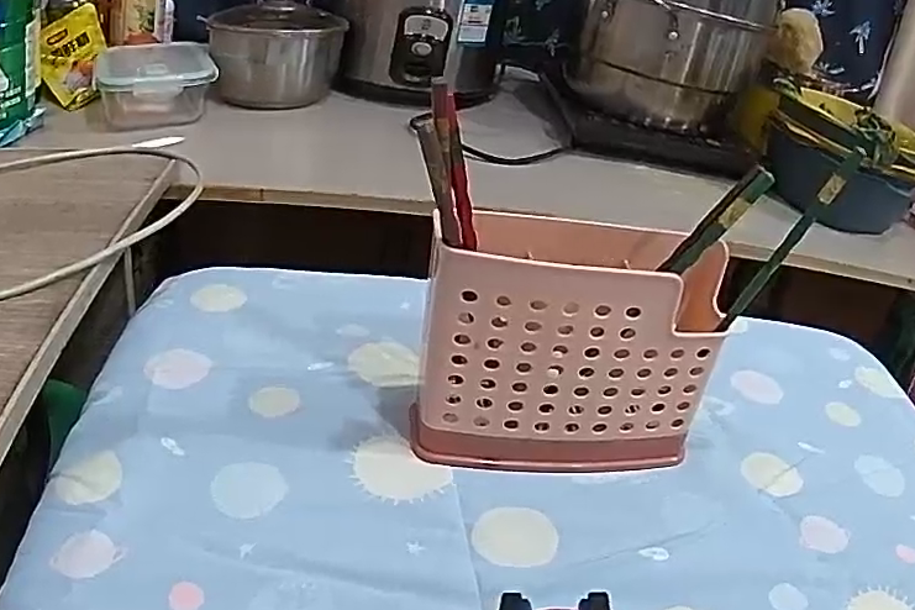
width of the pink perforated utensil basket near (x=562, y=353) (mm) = 183
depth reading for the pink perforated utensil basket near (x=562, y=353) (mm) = 443
